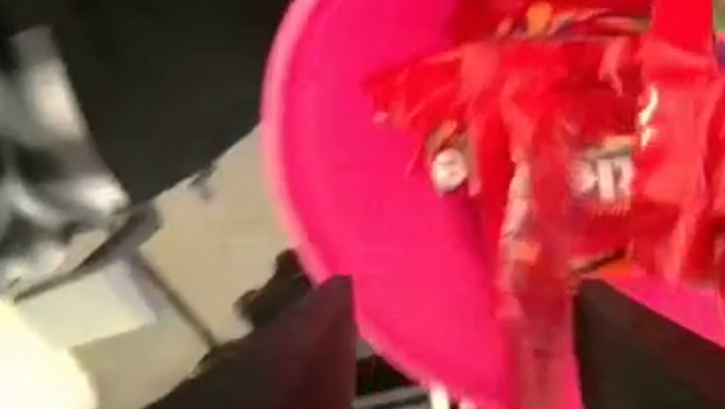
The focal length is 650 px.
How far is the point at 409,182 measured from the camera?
187mm

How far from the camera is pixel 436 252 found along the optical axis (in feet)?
0.622

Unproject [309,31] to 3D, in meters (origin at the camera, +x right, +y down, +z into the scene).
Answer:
(-0.011, -0.038, 0.142)

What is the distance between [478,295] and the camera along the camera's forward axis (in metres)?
0.188

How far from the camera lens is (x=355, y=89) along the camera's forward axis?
168mm

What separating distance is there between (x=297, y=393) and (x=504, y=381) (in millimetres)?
125

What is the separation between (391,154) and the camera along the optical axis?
0.599 ft

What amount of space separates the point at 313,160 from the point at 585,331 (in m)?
0.091

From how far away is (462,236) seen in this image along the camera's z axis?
0.193 meters

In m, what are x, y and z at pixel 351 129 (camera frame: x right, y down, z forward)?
(-0.003, -0.020, 0.173)

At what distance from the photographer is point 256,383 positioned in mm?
69

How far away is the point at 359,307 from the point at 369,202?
0.029 meters

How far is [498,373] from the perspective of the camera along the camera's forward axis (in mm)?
182
